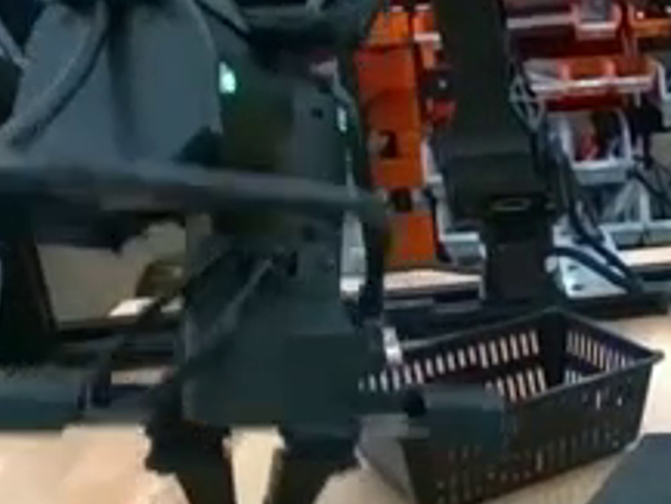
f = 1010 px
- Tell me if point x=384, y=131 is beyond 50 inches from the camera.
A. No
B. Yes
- B.
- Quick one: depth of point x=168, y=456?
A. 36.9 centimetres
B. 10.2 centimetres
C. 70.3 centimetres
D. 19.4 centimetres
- A.
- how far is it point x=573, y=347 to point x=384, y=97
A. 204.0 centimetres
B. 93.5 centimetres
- A.
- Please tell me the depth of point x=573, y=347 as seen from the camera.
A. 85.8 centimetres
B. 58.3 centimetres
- B.
